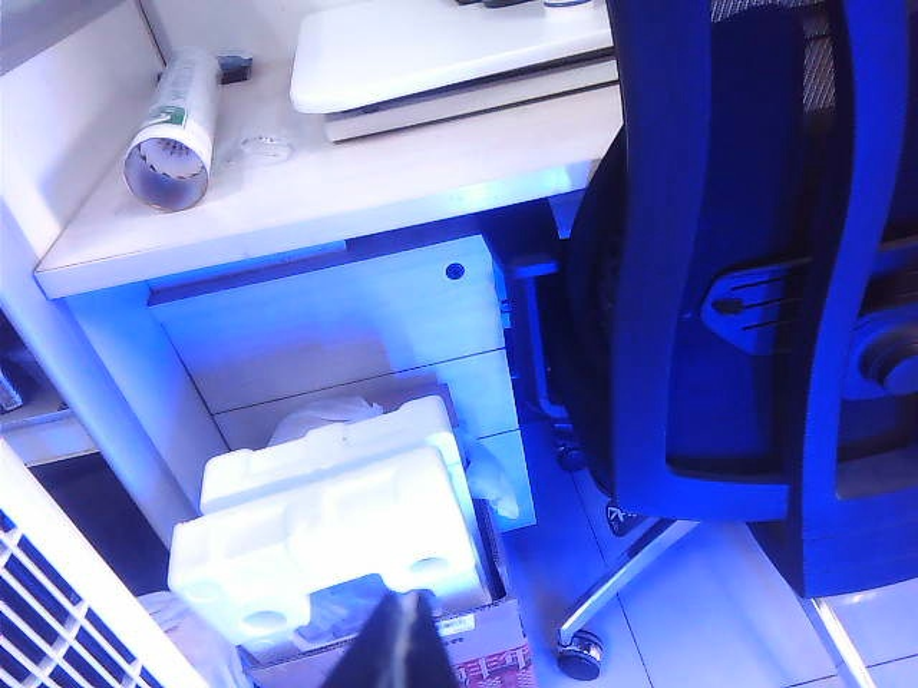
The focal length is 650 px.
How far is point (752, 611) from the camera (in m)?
1.010
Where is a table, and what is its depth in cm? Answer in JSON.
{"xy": [357, 185], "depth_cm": 57.0}
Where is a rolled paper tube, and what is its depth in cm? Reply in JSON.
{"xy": [177, 128], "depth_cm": 55.6}
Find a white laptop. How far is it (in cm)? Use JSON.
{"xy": [431, 49], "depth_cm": 69.4}
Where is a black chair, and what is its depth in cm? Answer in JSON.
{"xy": [748, 288], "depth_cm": 53.2}
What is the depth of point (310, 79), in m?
0.652
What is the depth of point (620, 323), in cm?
53.4
